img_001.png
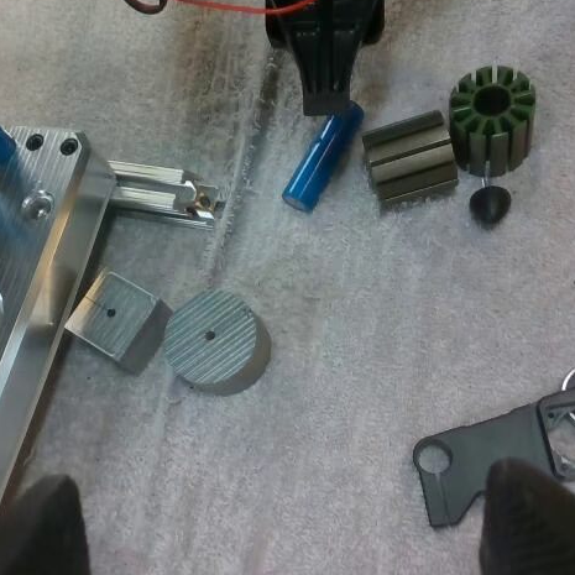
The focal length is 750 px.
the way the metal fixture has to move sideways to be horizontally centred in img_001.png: right.
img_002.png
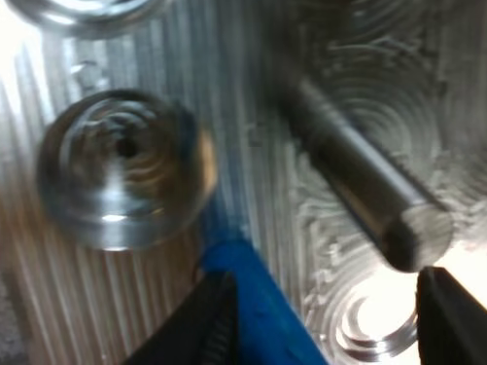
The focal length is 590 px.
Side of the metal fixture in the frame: left.
